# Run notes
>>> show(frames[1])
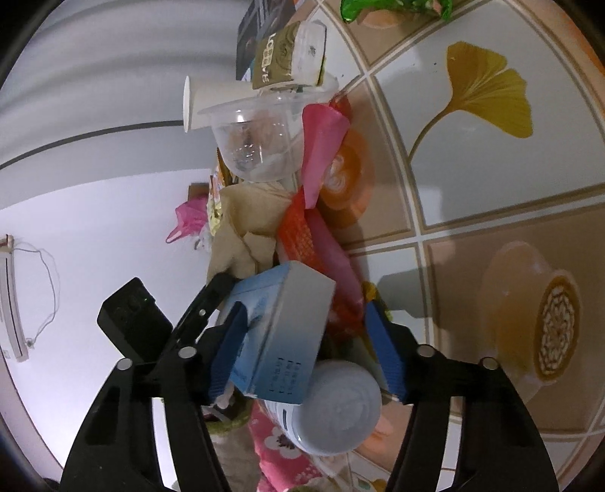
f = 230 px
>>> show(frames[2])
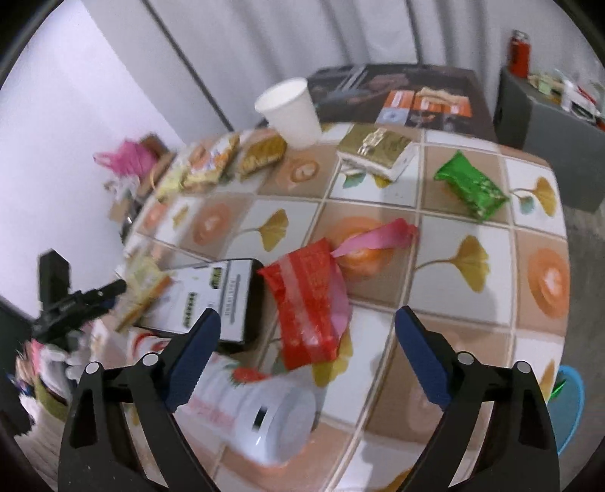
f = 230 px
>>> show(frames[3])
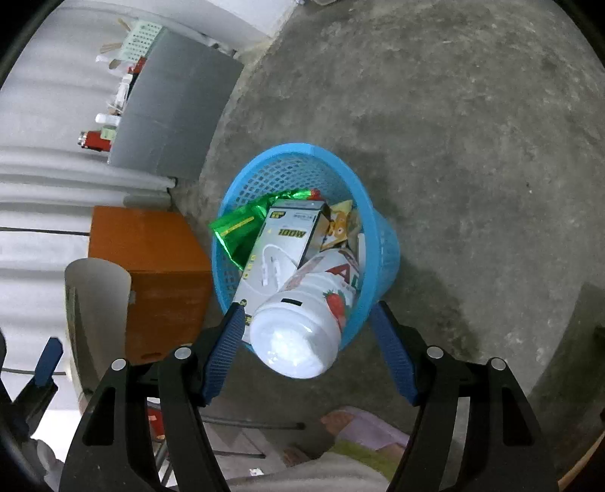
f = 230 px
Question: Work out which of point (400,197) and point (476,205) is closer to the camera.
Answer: Point (476,205).

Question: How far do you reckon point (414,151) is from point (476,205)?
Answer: About 10.1 centimeters.

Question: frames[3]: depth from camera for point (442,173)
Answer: About 22.9 centimeters.

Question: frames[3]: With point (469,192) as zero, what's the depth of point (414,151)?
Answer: About 3.9 centimeters.

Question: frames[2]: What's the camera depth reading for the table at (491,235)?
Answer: About 12.6 centimeters.

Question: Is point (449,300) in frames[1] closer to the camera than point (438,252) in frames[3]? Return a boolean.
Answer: True

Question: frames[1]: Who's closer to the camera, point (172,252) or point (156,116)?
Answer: Point (156,116).

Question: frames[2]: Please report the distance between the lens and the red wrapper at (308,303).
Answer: About 14.2 centimeters.

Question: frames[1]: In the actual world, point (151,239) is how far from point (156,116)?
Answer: About 68.4 centimeters.

